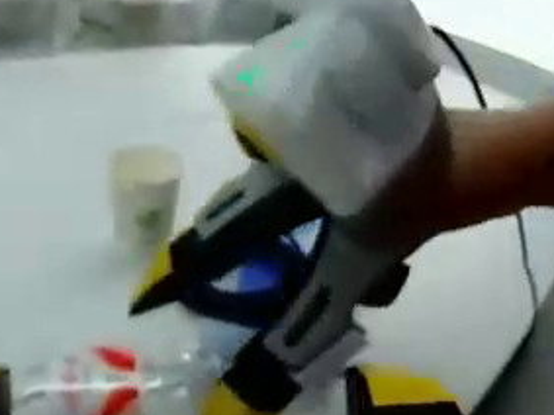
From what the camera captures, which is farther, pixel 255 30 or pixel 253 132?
pixel 255 30

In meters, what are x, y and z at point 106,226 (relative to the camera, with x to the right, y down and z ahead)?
(-0.161, 0.018, 0.373)

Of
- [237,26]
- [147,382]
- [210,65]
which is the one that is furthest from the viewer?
[237,26]

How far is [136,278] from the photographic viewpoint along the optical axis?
0.322m

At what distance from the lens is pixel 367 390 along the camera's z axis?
0.098 metres

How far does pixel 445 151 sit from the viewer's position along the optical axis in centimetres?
16.8

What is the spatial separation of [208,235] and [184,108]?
1.756 ft

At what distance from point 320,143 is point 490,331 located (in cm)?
31.8

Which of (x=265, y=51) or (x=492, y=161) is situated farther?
(x=492, y=161)

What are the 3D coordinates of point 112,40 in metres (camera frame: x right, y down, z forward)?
(-1.400, -1.502, 3.271)

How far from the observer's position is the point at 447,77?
164.4 centimetres

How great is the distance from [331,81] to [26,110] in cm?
65.4

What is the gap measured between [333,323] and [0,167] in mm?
455

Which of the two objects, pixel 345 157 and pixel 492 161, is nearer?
pixel 345 157

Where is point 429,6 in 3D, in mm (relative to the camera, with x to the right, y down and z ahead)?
(1055, -1246, 2349)

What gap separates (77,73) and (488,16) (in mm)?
2317

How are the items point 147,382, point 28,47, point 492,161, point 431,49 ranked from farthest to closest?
point 28,47 > point 147,382 > point 492,161 > point 431,49

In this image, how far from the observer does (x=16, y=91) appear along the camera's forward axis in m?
0.683

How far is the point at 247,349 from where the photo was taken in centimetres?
16.9

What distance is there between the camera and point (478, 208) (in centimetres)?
17.1

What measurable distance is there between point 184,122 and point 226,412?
54.6cm

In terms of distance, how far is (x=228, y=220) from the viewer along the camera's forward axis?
0.211 m

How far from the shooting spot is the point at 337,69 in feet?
0.391
